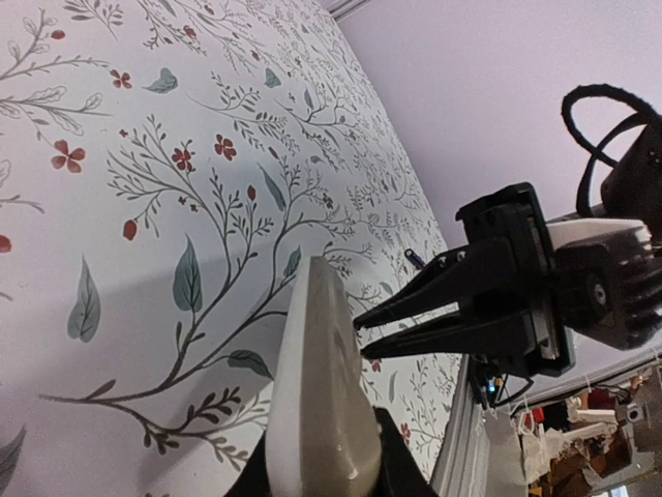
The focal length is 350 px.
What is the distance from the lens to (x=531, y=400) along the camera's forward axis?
68.0 centimetres

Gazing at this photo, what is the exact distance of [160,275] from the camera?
0.393 feet

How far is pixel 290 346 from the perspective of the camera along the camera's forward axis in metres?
0.08

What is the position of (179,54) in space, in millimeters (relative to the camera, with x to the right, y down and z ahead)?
(-87, -111, 174)

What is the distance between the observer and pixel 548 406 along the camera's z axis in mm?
1005

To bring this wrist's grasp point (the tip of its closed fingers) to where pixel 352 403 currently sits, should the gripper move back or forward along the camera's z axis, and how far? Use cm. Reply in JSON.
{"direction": "back", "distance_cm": 2.8}

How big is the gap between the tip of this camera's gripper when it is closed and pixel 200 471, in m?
0.05

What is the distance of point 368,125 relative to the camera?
0.49 metres

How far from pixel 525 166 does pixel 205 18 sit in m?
0.64

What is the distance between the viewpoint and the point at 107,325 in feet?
0.31

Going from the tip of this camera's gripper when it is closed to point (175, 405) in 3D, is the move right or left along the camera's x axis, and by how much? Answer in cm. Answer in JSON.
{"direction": "left", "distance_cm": 5.2}

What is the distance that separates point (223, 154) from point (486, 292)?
0.496ft

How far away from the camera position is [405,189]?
531mm

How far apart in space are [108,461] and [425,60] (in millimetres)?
800

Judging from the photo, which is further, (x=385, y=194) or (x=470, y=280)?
(x=385, y=194)

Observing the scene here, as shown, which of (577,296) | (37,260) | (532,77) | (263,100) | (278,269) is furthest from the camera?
(532,77)

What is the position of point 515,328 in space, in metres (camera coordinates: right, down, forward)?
(0.086, 0.039, 0.143)

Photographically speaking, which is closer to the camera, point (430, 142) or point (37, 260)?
point (37, 260)

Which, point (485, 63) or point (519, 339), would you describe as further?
point (485, 63)

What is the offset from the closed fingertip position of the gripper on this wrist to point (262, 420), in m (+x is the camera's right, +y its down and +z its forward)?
(-0.027, 0.021, 0.038)

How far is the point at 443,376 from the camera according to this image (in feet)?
1.16

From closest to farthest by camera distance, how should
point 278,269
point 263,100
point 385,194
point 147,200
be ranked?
point 147,200, point 278,269, point 263,100, point 385,194

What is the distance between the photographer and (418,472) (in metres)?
0.06

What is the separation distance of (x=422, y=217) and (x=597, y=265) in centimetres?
47.2

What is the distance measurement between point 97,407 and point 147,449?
21mm

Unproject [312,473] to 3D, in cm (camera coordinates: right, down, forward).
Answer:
(-0.3, 3.8, 5.1)

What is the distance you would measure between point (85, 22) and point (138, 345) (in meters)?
0.15
